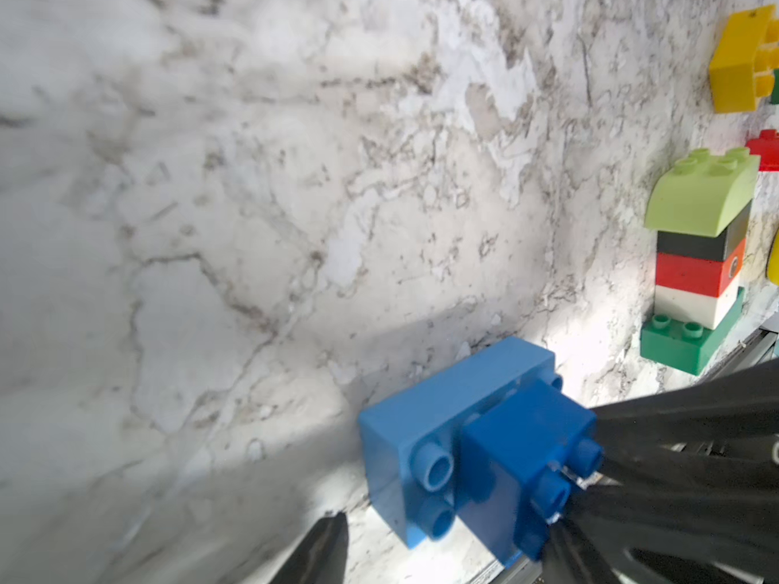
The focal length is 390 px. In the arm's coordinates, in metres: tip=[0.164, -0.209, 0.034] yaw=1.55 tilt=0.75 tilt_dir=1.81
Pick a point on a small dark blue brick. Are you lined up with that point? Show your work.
Small dark blue brick: pixel (522, 464)
Going straight down, the gripper lands at: (432, 526)
Error right in the image: about 0.012 m
Error up in the image: about 0.020 m
Image right, in the arm's axes = (cos(yaw), sin(yaw)) = (cos(1.55), sin(1.55)) = (0.021, 1.000)
Image up, in the arm's axes = (-sin(yaw), cos(yaw)) = (-1.000, 0.021)
Move = error right * image right + error up * image up = 0.012 * (0.021, 1.000) + 0.020 * (-1.000, 0.021) = (-0.020, 0.012) m
Goal = tip + move = (0.164, -0.209) + (-0.020, 0.012) = (0.144, -0.197) m
Length of the move = sqrt((-0.020)^2 + 0.012^2) = 0.023 m
Lined up (within 0.02 m)? 0.023 >= 0.02, so no
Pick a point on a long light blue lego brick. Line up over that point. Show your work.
Long light blue lego brick: pixel (421, 434)
Going straight down, the gripper lands at: (432, 526)
Error right in the image: about -0.001 m
Error up in the image: about 0.024 m
Image right, in the arm's axes = (cos(yaw), sin(yaw)) = (cos(1.55), sin(1.55)) = (0.021, 1.000)
Image up, in the arm's axes = (-sin(yaw), cos(yaw)) = (-1.000, 0.021)
Move = error right * image right + error up * image up = -0.001 * (0.021, 1.000) + 0.024 * (-1.000, 0.021) = (-0.024, 0.000) m
Goal = tip + move = (0.164, -0.209) + (-0.024, 0.000) = (0.140, -0.209) m
Length of the move = sqrt((-0.024)^2 + 0.000^2) = 0.024 m
Lined up before the move (within 0.02 m)? 0.024 >= 0.02, so no
